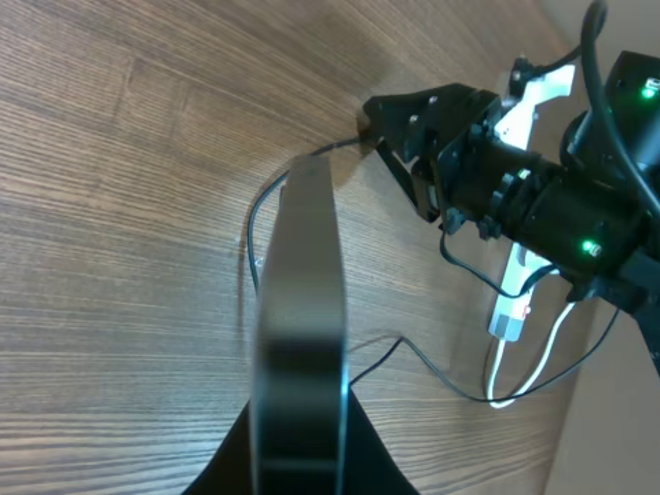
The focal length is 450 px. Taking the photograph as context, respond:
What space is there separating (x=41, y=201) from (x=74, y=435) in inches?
5.82

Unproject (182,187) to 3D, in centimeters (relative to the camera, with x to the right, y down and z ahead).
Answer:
(-9.8, -4.0, 29.1)

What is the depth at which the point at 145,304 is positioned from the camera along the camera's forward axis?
287 millimetres

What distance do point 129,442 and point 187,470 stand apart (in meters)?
0.058

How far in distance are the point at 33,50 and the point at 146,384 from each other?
0.212m

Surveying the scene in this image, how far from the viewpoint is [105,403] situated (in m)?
0.280

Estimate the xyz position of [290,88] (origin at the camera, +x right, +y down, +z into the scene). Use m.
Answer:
(-0.030, -0.120, 0.335)

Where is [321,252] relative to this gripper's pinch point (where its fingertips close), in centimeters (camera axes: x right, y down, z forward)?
(0.4, -3.3, -2.3)

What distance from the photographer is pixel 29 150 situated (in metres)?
0.230

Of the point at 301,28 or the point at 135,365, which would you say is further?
the point at 301,28

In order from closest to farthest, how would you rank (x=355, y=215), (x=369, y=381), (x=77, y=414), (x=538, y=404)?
1. (x=77, y=414)
2. (x=355, y=215)
3. (x=369, y=381)
4. (x=538, y=404)

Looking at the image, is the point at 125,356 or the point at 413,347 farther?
the point at 413,347

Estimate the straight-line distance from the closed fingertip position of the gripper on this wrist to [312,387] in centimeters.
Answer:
4.1

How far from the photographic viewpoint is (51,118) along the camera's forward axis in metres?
0.235

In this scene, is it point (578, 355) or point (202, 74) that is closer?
point (202, 74)

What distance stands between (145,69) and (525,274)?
1.710 ft

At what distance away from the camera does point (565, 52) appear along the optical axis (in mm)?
622

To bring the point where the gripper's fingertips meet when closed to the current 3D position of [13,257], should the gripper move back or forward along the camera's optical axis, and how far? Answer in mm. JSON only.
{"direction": "forward", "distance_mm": 138}

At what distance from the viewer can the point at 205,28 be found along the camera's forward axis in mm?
284

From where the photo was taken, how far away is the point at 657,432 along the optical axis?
786 millimetres

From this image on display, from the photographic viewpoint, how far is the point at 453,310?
21.35 inches

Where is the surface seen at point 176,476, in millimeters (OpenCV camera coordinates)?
(-115, 171, 326)

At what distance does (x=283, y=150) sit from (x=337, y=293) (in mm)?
292

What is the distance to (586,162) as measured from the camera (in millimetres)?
255

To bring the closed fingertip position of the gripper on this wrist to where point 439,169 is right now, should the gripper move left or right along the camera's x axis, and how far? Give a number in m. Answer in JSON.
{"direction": "right", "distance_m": 0.077}

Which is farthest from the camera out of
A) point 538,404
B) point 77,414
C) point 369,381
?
point 538,404

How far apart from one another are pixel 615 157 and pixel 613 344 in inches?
30.29
